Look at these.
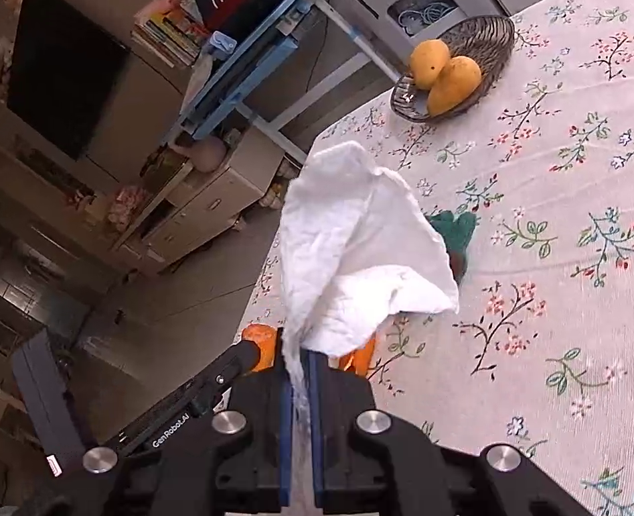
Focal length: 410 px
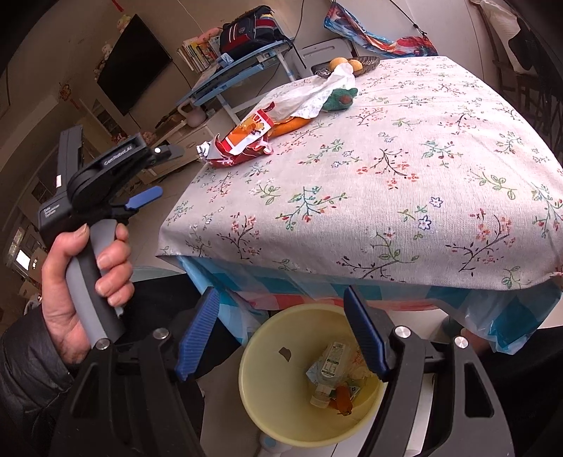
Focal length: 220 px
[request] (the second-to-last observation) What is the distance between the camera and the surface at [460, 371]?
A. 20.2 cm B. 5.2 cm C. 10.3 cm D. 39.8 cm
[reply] A. 20.2 cm
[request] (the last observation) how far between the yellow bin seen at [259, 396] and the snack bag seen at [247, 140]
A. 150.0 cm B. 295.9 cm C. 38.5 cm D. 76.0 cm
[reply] C. 38.5 cm
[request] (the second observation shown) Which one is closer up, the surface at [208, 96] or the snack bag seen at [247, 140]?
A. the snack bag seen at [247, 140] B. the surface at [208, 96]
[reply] A. the snack bag seen at [247, 140]
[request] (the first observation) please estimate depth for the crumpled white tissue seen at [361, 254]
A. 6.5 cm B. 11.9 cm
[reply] B. 11.9 cm
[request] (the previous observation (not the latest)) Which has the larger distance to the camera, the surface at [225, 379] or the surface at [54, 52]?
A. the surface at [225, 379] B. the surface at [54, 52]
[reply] B. the surface at [54, 52]
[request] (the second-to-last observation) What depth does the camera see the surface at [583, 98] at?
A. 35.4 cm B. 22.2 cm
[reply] B. 22.2 cm
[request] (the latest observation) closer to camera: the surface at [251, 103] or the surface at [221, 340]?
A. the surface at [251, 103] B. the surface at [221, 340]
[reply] B. the surface at [221, 340]
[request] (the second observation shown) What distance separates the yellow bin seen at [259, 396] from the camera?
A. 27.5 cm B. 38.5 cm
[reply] A. 27.5 cm
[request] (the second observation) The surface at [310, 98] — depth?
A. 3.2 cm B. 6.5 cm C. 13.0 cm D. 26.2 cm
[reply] D. 26.2 cm
